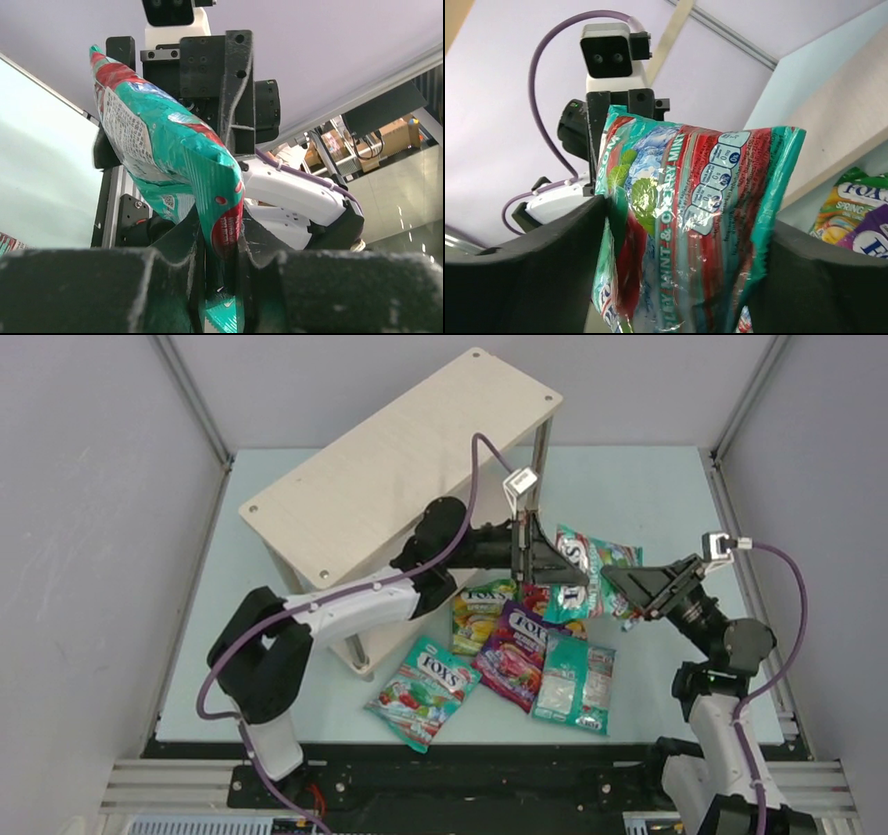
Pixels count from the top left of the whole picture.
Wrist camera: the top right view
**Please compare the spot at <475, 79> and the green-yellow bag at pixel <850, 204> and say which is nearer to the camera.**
The green-yellow bag at pixel <850, 204>

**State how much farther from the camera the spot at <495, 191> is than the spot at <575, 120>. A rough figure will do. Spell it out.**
Fifty-eight centimetres

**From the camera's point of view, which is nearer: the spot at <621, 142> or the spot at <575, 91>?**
The spot at <621, 142>

